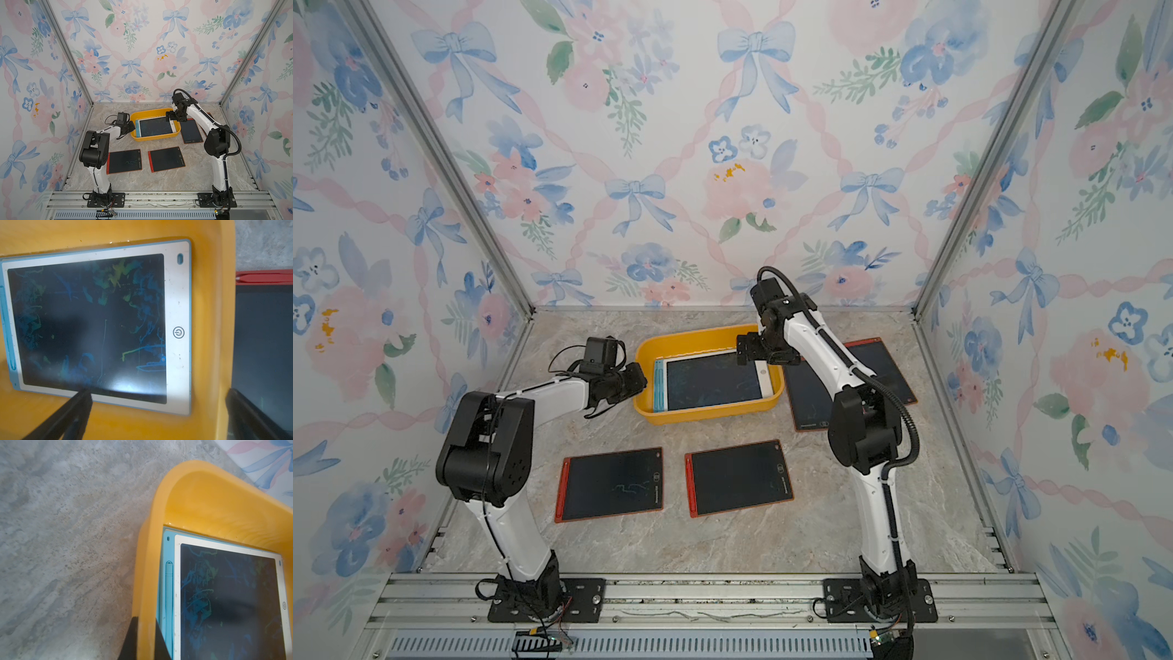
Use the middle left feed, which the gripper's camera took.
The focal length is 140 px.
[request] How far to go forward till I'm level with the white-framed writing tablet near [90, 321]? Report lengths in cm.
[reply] Approximately 8.1 centimetres.
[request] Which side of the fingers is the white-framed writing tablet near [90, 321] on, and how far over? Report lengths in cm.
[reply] Probably 8.3 centimetres left.
